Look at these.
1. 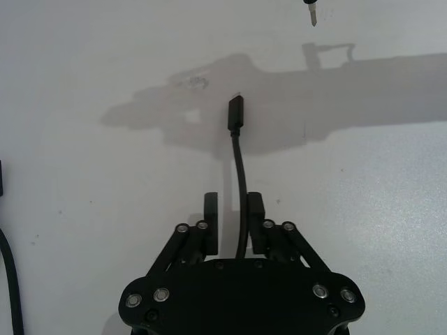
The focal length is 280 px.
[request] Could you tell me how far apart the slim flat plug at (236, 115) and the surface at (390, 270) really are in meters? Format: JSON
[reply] {"estimate_m": 0.137}
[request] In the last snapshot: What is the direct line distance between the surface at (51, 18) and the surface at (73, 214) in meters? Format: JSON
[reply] {"estimate_m": 0.209}
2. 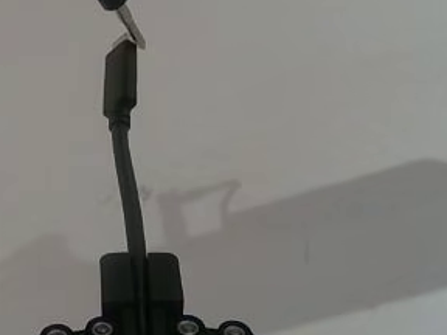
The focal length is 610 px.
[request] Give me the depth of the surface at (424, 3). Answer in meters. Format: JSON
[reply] {"estimate_m": 0.422}
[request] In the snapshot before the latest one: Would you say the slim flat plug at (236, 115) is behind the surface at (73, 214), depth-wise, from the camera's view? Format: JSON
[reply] {"estimate": true}
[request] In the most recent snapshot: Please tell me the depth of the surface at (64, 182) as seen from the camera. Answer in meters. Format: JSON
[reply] {"estimate_m": 0.333}
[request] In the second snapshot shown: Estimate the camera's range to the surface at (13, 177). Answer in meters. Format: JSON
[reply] {"estimate_m": 0.337}
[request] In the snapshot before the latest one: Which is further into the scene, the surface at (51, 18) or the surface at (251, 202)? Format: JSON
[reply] {"estimate": "surface at (51, 18)"}
